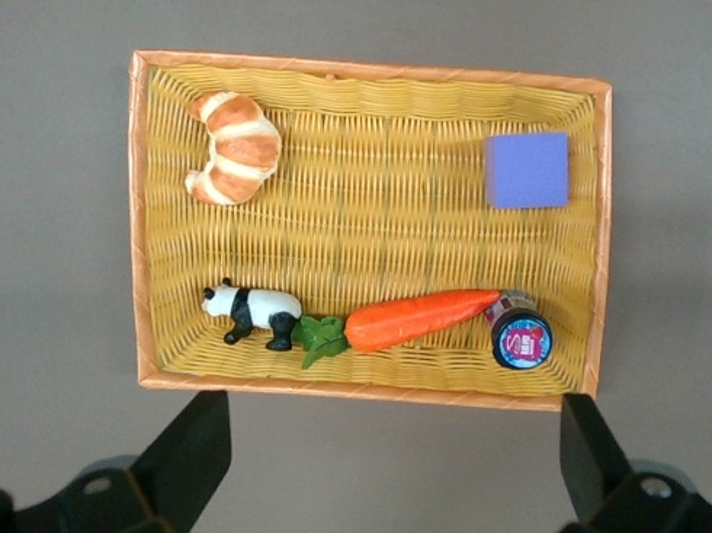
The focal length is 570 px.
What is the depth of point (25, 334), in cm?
53.3
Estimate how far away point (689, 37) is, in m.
0.517
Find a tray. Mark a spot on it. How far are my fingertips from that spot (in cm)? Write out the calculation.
Where the fingertips would meet: pixel (395, 426), depth ~ 16.4 cm
Tray: pixel (372, 214), depth ~ 52.5 cm
Forward = object depth - fingertip depth = 52.5 - 16.4 = 36.1 cm
Right of the fingertips ~ -4.3 cm
Down from the fingertips ~ -6.2 cm
Straight-line distance = sqrt(forward**2 + right**2 + down**2) = sqrt(36.1**2 + (-4.3)**2 + (-6.2)**2) = 36.9 cm
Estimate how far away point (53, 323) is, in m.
0.533
